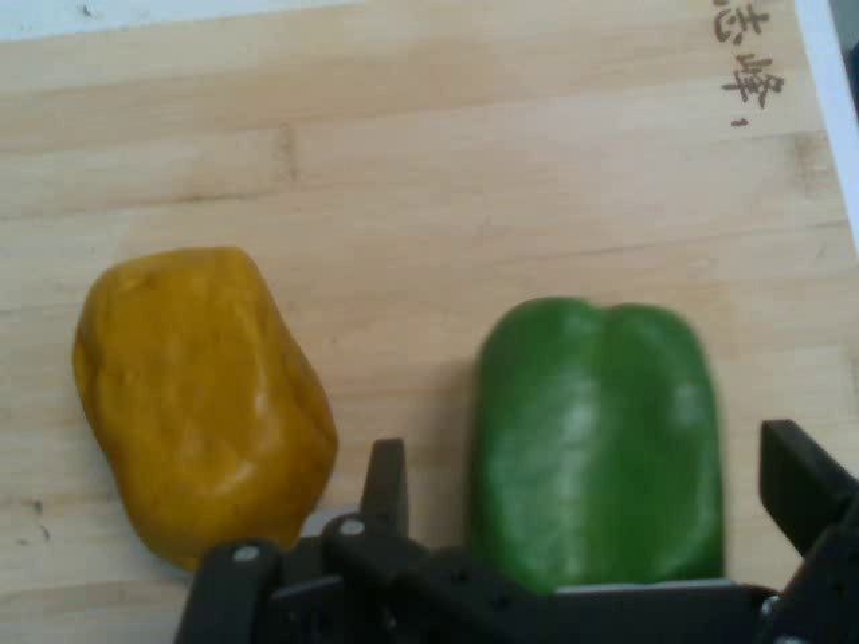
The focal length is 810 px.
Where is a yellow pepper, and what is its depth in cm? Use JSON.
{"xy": [203, 396], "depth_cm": 20.6}
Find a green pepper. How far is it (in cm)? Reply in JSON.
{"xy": [597, 443], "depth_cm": 19.3}
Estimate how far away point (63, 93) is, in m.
0.284
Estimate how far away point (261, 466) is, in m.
0.203
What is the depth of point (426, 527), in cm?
24.2
